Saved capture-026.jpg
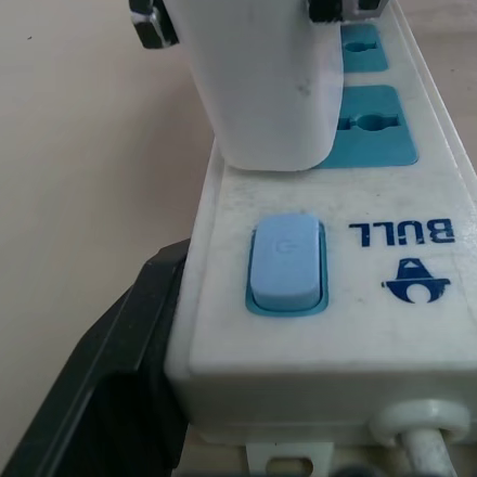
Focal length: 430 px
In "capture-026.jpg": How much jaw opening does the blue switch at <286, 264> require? About 12 millimeters
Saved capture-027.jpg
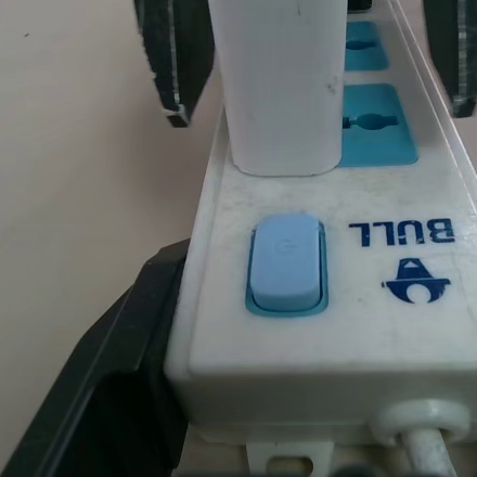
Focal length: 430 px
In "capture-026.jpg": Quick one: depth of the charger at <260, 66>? About 67 millimeters
